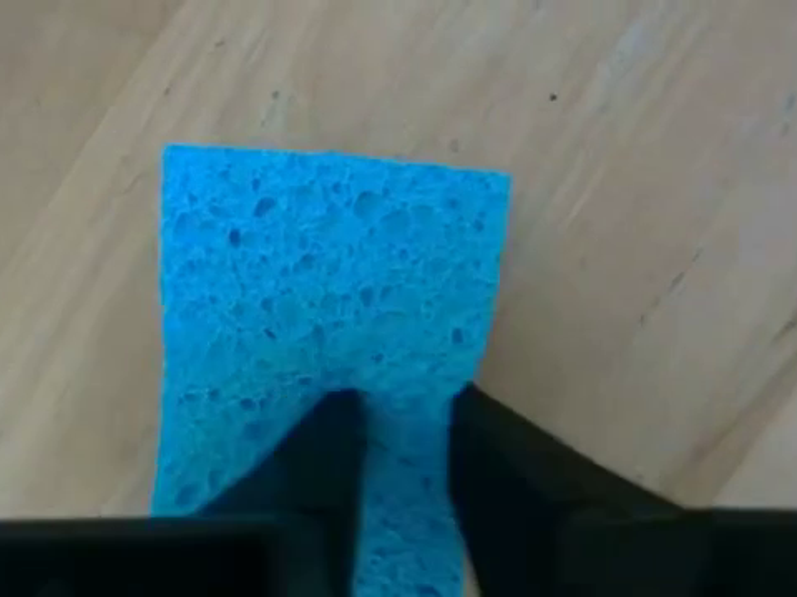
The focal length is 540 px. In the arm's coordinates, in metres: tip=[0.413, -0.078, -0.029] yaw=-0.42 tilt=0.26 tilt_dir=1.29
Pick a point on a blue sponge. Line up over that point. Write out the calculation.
Blue sponge: at (326, 315)
Where the gripper would land: (394, 397)
Error right in the picture: about -0.013 m
Error up in the picture: about 0.018 m
Picture right, in the arm's axes = (cos(yaw), sin(yaw)) = (cos(-0.42), sin(-0.42)) = (0.913, -0.408)
Picture up, in the arm's axes = (-sin(yaw), cos(yaw)) = (0.408, 0.913)
Move = error right * picture right + error up * picture up = -0.013 * (0.913, -0.408) + 0.018 * (0.408, 0.913) = (-0.005, 0.022) m
Goal = tip + move = (0.413, -0.078) + (-0.005, 0.022) = (0.408, -0.056) m
Distance to move = sqrt((-0.005)^2 + 0.022^2) = 0.023 m
Lined up before moving (within 0.02 m)? 0.023 >= 0.02, so no
